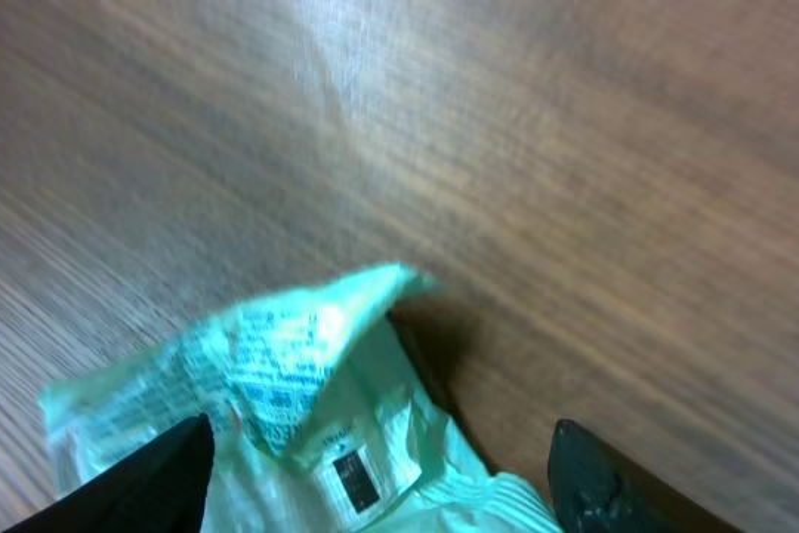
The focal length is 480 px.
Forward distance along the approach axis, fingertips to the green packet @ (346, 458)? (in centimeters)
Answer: 1.0 cm
